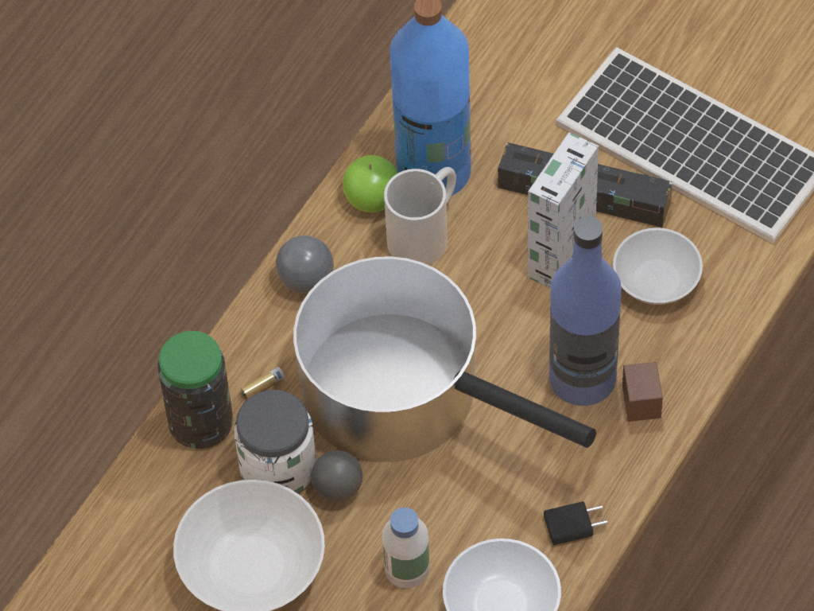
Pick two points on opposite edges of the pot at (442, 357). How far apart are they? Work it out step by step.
Actual span ≈ 18.7 cm
Endpoints: (436, 270), (448, 438)
Apparent span = √((448 - 436)² + (438 - 270)²) = 168 px
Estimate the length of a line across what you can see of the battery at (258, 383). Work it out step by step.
Actual span ≈ 5.2 cm
Endpoints: (242, 394), (281, 371)
Apparent span = √((281 - 242)² + (394 - 371)²) = 45 px
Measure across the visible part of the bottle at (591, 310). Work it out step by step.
Actual span ≈ 7.5 cm
Endpoints: (550, 309), (620, 312)
Apparent span = √((620 - 550)² + (312 - 309)²) = 70 px
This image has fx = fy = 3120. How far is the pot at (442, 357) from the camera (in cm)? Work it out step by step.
Distance from the camera = focal length · actual span / apparent span = 3120 · 18.7 / 168 = 347.3 cm
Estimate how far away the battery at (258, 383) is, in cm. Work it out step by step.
Distance from the camera = focal length · actual span / apparent span = 3120 · 5.2 / 45 = 360.5 cm
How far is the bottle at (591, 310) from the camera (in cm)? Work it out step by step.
Distance from the camera = focal length · actual span / apparent span = 3120 · 7.5 / 70 = 334.3 cm
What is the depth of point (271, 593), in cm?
337.5
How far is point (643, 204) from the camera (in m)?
3.59
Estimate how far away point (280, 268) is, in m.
3.55
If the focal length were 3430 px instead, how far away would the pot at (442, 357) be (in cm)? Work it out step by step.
Distance from the camera = focal length · actual span / apparent span = 3430 · 18.7 / 168 = 381.8 cm
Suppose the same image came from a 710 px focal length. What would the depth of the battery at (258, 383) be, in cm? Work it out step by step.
Distance from the camera = focal length · actual span / apparent span = 710 · 5.2 / 45 = 82.0 cm
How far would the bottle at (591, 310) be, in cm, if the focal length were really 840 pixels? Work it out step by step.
Distance from the camera = focal length · actual span / apparent span = 840 · 7.5 / 70 = 90.0 cm
